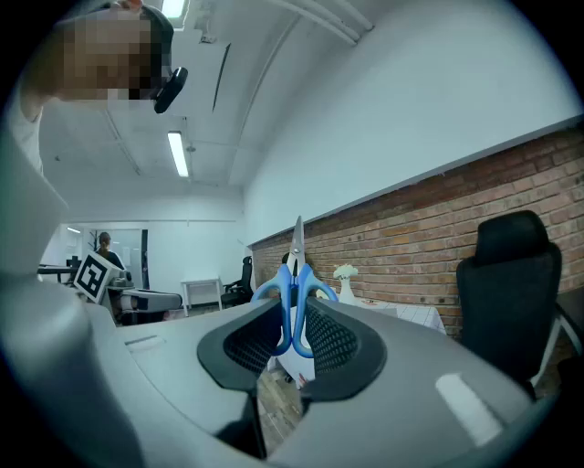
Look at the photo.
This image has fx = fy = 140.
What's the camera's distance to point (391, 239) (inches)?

Its depth is about 28.8in.

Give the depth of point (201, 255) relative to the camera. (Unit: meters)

2.916m, roughly.

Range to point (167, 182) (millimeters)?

About 2736mm from the camera.

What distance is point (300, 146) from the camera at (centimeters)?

128.2cm, roughly.

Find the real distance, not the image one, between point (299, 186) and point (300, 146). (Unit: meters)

I get 0.431m.

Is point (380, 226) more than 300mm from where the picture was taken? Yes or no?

Yes

